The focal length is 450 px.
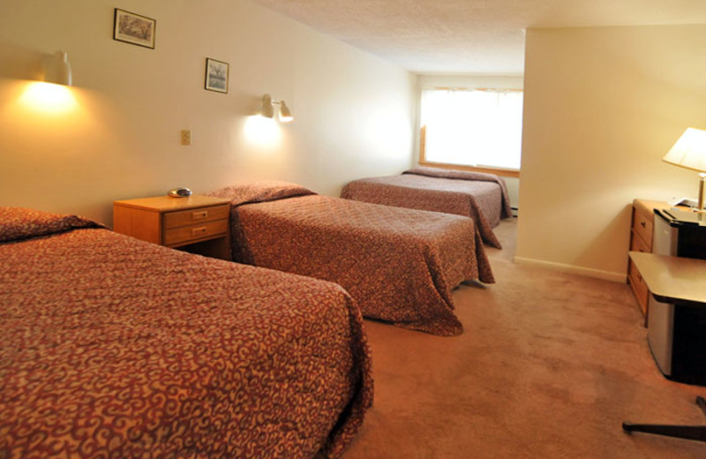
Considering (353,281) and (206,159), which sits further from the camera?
(206,159)

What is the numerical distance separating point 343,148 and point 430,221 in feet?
7.79

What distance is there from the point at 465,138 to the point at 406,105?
41.9 inches

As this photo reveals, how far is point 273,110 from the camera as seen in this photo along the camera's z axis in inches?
162

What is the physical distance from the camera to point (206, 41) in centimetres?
348

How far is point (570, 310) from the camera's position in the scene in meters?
3.23

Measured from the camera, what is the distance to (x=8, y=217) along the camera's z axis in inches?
84.4

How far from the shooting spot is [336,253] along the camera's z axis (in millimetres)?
3023

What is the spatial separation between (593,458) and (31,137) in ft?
10.2

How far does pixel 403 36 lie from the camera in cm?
471

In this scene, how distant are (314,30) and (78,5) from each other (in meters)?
2.47

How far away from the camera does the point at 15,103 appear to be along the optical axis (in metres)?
2.42

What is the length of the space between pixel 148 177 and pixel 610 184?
12.2 feet

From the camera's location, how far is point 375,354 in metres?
2.47

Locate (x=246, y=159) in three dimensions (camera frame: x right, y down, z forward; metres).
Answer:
(-0.93, -0.62, 4.00)

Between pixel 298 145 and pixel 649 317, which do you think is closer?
pixel 649 317

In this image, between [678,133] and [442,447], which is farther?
[678,133]

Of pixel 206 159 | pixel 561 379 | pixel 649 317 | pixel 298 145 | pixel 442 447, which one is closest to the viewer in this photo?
pixel 442 447

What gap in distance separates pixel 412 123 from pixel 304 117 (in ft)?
10.4

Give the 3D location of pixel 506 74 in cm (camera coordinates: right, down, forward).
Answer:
(231, -233, 683)

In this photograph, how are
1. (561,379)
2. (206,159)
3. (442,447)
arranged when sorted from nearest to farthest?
(442,447) < (561,379) < (206,159)

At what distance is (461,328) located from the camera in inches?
109

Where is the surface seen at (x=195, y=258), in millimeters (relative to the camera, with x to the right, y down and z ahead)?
(-707, 129, 2041)
